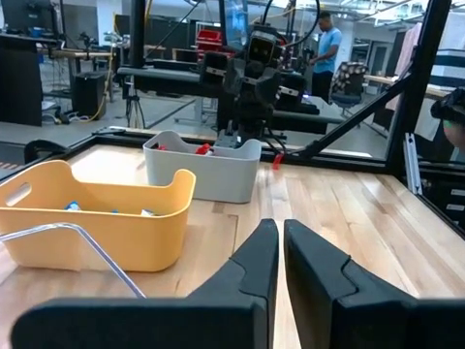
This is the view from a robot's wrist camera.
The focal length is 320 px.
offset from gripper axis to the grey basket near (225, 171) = Left: 56 mm, then down: 108 mm.
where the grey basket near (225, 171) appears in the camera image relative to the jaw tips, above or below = Above.
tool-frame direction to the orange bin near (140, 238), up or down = Down.
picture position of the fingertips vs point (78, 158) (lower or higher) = Lower.
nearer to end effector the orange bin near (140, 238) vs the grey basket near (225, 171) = The orange bin.
